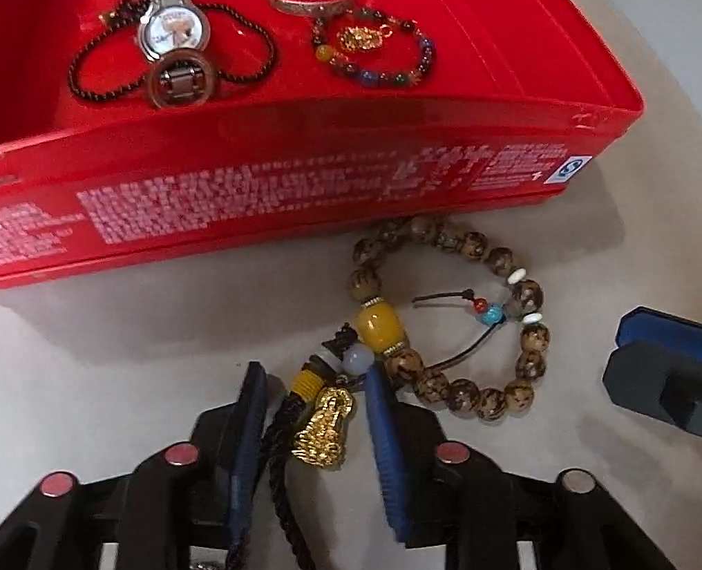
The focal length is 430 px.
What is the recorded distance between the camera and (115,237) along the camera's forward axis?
0.102 metres

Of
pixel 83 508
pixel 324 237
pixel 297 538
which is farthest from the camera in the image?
pixel 324 237

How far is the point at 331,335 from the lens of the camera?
133 mm

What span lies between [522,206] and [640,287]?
8.2cm

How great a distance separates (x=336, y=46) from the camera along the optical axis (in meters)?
0.176

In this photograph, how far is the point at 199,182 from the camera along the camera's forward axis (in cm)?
9.2

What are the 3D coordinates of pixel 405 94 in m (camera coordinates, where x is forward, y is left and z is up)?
(0.085, -0.013, 0.041)

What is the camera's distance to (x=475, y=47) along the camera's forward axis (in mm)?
203

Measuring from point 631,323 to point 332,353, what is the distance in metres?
0.098

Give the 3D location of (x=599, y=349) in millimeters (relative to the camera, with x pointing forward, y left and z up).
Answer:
(160, -108, -29)

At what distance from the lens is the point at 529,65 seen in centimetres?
17.4

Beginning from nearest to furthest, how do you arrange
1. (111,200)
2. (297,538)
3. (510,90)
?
1. (111,200)
2. (297,538)
3. (510,90)

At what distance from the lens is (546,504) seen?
2.81 inches

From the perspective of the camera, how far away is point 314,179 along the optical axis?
0.107 metres

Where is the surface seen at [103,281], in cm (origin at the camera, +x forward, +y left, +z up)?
(11.8, 7.8, 0.0)

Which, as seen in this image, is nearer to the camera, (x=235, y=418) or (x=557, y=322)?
(x=235, y=418)

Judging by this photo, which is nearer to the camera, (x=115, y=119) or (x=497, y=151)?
(x=115, y=119)

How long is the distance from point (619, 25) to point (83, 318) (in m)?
0.516

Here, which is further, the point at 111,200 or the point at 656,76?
the point at 656,76

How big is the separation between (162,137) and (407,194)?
8.0cm

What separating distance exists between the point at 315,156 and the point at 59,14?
18.5 centimetres

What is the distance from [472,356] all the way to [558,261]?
65 mm

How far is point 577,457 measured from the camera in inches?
5.55
